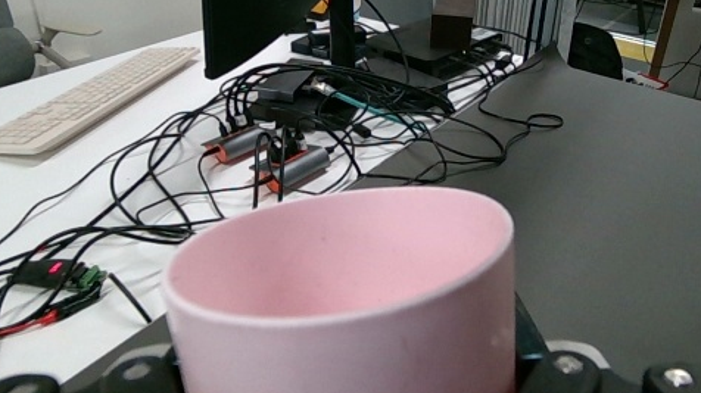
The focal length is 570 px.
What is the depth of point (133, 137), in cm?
87.4
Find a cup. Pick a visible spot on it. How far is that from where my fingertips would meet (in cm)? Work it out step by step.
Where the fingertips would meet: pixel (371, 330), depth ≈ 16.4 cm
Cup: pixel (340, 323), depth ≈ 9.6 cm
Forward = object depth - fingertip depth = 9.6 - 16.4 = -6.8 cm
Right of the fingertips ≈ -0.1 cm
Down from the fingertips ≈ -2.7 cm
Distance = √(forward² + right² + down²) = √((-6.8)² + (-0.1)² + (-2.7)²) = 7.3 cm
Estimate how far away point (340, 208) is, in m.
0.16
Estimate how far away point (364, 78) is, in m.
0.92
